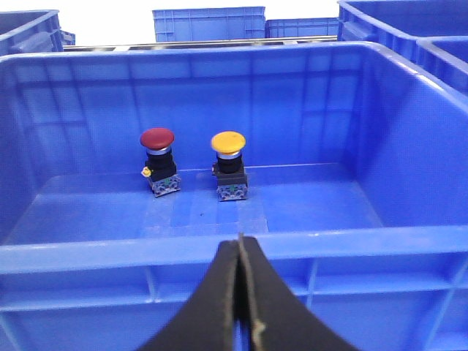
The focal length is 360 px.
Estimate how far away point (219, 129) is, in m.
0.45
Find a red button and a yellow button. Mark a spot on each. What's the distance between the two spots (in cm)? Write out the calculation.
Red button: at (156, 138), depth ≈ 40.2 cm
Yellow button: at (227, 142), depth ≈ 39.0 cm
Difference across the image ≈ 7.9 cm
Depth difference = 40.2 - 39.0 = 1.2 cm
Straight-line distance = √(difference across the image² + depth difference²) = √(7.9² + 1.2²) = 8.0 cm
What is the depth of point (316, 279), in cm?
16.1
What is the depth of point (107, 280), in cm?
15.6
